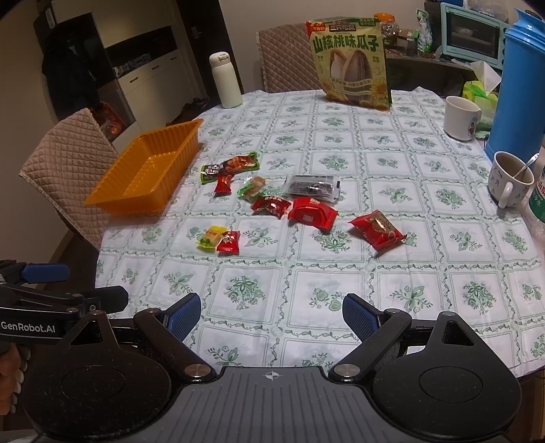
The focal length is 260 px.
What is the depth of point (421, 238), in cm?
30.4
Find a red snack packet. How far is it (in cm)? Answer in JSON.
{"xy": [377, 229], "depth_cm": 30.1}
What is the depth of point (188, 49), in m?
2.488
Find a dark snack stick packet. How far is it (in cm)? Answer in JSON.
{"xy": [241, 163], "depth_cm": 46.4}
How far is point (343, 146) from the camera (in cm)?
47.1
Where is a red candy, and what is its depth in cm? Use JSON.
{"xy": [228, 245], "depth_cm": 34.8}
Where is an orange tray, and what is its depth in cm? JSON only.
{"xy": [142, 179], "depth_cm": 55.0}
